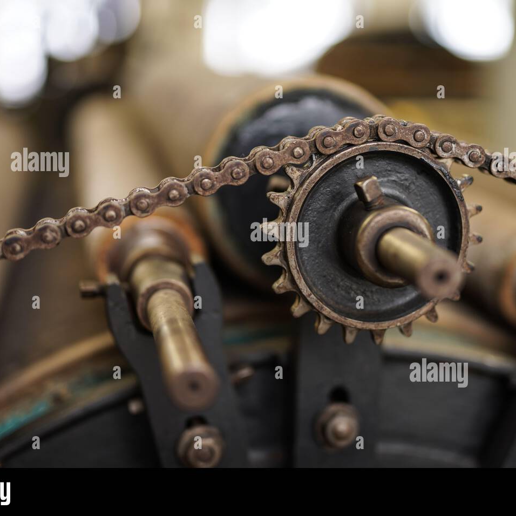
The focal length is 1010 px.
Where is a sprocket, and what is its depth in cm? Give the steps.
Location: (338, 231)
Edges: (292, 305), (450, 162)
Span in pixels = √((450 − 292)² + (305 − 162)²) = 213 px
Physical span ≈ 11.3 cm
Depth = focal length × physical span ÷ span in pixels = 1010 × 11.3 ÷ 213 = 53.6 cm
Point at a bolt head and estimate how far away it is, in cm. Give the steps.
Location: (338, 425)
Edges: (329, 448), (345, 403)
Span in pixels = √((345 − 329)² + (448 − 403)²) = 48 px
Physical span ≈ 2.9 cm
Depth = focal length × physical span ÷ span in pixels = 1010 × 2.9 ÷ 48 = 61.0 cm
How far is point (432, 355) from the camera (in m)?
0.66
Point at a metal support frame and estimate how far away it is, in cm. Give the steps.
Location: (154, 378)
Edges: (117, 283), (218, 466)
Span in pixels = √((218 − 117)² + (466 − 283)²) = 209 px
Physical span ≈ 12.1 cm
Depth = focal length × physical span ÷ span in pixels = 1010 × 12.1 ÷ 209 = 58.5 cm
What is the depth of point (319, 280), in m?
0.54
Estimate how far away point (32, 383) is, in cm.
65.7
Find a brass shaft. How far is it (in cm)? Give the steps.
Location: (174, 329)
Edges: (148, 255), (200, 409)
Span in pixels = √((200 − 148)² + (409 − 255)²) = 163 px
Physical span ≈ 7.8 cm
Depth = focal length × physical span ÷ span in pixels = 1010 × 7.8 ÷ 163 = 48.3 cm
